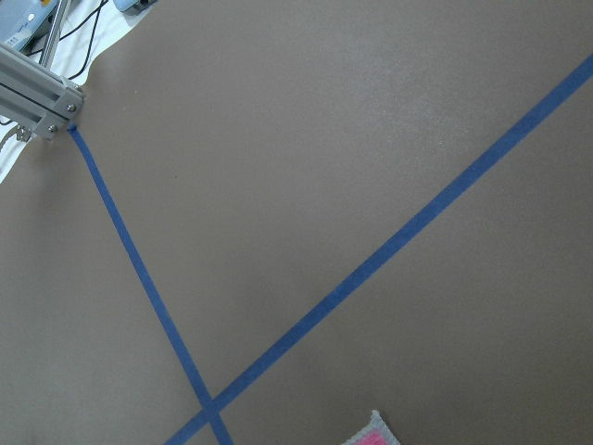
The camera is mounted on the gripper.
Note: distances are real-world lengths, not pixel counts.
1. Let me check the distance from point column 421, row 176 to point column 580, row 379.
5.6 in
2. Estimate the distance that separates point column 515, row 137 and point column 410, row 392.
6.5 in
3. For this image, determine the depth of point column 515, row 137.
10.3 in
